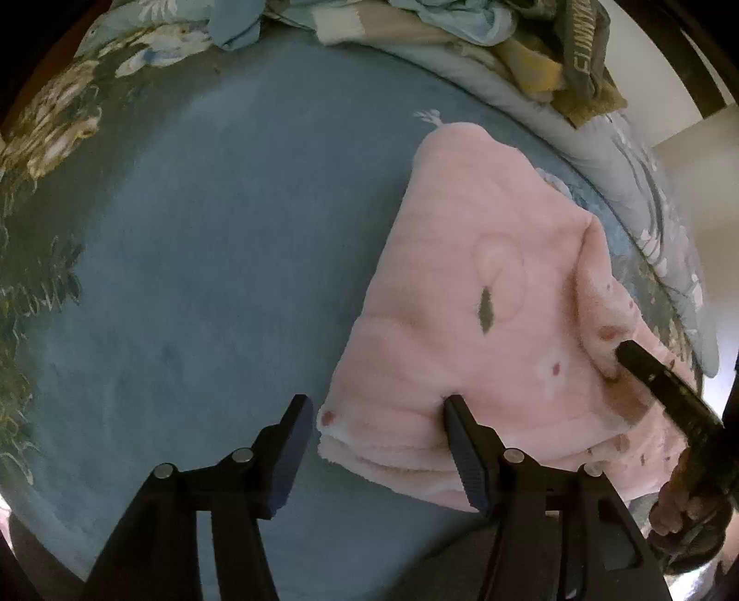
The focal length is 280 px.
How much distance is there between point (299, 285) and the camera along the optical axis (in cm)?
17.9

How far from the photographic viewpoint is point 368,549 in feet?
0.520

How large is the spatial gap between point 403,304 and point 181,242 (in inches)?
6.16

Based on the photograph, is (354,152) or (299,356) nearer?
(299,356)

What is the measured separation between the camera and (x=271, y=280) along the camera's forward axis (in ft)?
0.572

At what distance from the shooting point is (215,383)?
0.153 meters

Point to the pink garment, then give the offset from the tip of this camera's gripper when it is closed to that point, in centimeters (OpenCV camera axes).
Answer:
(490, 301), offset (6.5, -4.7, 1.7)

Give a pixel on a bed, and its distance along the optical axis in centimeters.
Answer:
(194, 286), 15.8 centimeters

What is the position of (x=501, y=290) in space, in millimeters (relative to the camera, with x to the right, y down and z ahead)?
(74, -19, 151)

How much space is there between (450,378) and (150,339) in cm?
18.4

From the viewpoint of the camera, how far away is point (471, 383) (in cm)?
13.9

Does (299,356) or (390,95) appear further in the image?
(390,95)

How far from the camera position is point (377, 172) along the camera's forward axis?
0.691ft

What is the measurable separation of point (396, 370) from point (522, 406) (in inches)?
3.49

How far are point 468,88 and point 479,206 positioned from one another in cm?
25.8

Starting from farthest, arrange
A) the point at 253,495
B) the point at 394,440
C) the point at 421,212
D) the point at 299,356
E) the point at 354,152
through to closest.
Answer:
the point at 354,152
the point at 299,356
the point at 421,212
the point at 394,440
the point at 253,495

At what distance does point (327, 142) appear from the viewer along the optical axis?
7.99 inches

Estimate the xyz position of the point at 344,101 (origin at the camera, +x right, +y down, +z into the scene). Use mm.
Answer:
(-28, -218, 217)

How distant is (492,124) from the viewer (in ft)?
0.902
